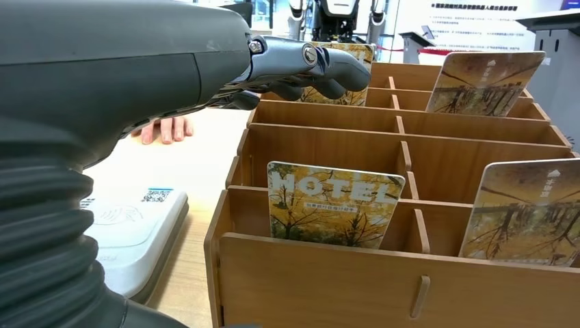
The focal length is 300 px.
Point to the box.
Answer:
(382, 287)

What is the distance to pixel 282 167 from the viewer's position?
124 mm
